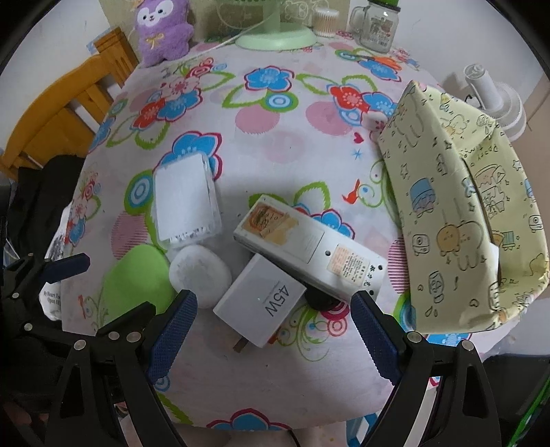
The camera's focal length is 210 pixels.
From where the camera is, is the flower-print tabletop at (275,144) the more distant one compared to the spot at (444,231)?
Yes

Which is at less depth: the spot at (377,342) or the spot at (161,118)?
The spot at (377,342) is closer to the camera.

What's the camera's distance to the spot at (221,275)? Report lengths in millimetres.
It's 160mm away.

